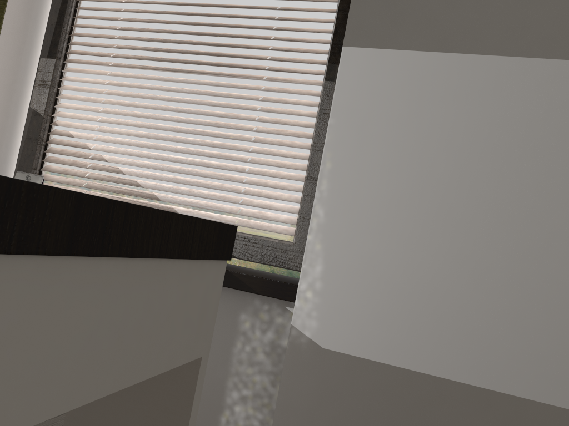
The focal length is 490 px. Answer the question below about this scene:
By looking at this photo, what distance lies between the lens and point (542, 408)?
106 cm

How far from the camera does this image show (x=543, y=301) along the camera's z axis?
1.08 metres

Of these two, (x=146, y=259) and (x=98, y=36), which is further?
(x=98, y=36)

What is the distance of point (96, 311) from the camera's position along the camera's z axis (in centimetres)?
46

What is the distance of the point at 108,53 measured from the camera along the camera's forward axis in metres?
1.85

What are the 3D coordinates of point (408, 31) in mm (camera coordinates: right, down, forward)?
(308, -451, 1224)

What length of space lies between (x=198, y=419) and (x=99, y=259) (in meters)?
1.08

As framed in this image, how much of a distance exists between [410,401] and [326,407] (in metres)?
0.20

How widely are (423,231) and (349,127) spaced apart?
1.03ft

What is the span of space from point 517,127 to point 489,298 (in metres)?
0.40

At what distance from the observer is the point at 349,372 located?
1177 mm

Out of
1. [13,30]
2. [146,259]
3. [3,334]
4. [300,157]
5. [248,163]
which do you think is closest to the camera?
[3,334]

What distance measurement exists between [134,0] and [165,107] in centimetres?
45

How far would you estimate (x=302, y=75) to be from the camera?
12.5 metres

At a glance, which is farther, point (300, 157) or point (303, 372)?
point (300, 157)

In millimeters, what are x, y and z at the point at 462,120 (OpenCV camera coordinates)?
(422, -220, 1167)

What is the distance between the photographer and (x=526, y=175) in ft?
3.66

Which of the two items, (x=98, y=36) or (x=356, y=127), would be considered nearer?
(x=356, y=127)

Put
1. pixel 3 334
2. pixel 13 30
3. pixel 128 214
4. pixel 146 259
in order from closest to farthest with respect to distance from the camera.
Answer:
1. pixel 3 334
2. pixel 128 214
3. pixel 146 259
4. pixel 13 30

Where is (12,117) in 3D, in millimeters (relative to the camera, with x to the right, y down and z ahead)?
(-1013, -355, 1836)

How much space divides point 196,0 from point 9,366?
38.0 feet

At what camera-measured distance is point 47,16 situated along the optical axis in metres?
1.91

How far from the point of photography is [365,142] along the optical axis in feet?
4.02
